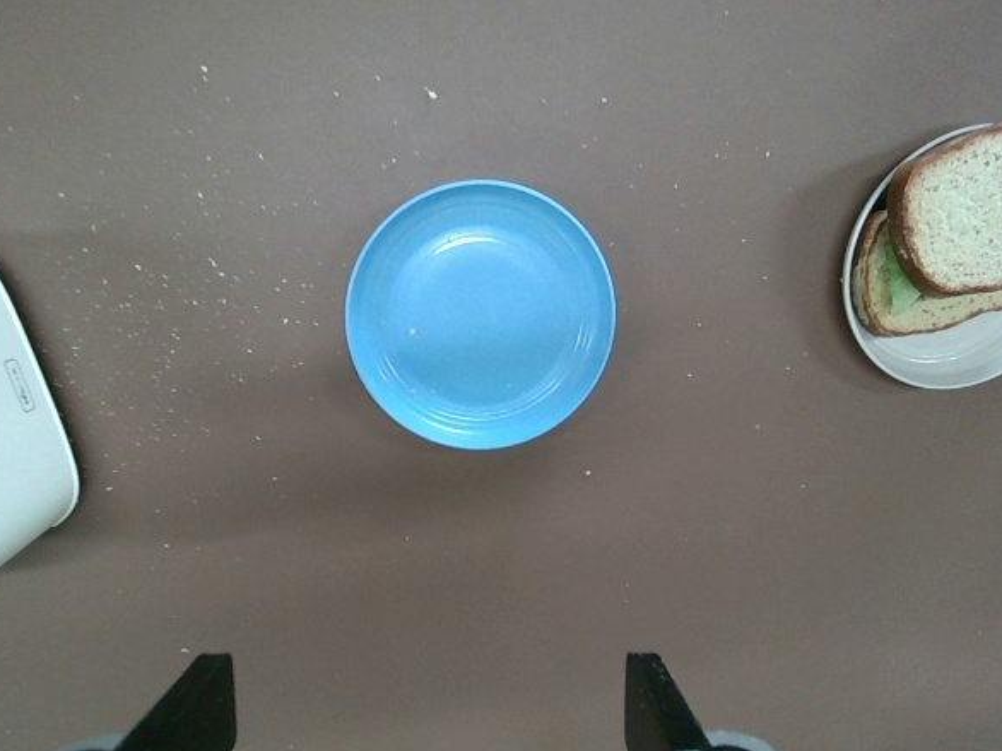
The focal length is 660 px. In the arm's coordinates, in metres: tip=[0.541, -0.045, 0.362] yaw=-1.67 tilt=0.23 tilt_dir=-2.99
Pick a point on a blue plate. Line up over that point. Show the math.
Blue plate: at (481, 307)
Going straight down, the gripper lands at: (432, 353)
Error right in the image ≈ 0.039 m
Error up in the image ≈ 0.034 m
Image right, in the arm's axes = (cos(yaw), sin(yaw)) = (cos(-1.67), sin(-1.67)) = (-0.099, -0.995)
Image up, in the arm's axes = (-sin(yaw), cos(yaw)) = (0.995, -0.099)
Move = error right · image right + error up · image up = 0.039 · (-0.099, -0.995) + 0.034 · (0.995, -0.099) = (0.030, -0.042) m
New position = tip + move = (0.541, -0.045) + (0.030, -0.042) = (0.571, -0.087) m
Length of the move = √(0.030² + (-0.042)²) = 0.052 m
Lined up before moving (within 0.02 m)? 0.052 ≥ 0.02, so no
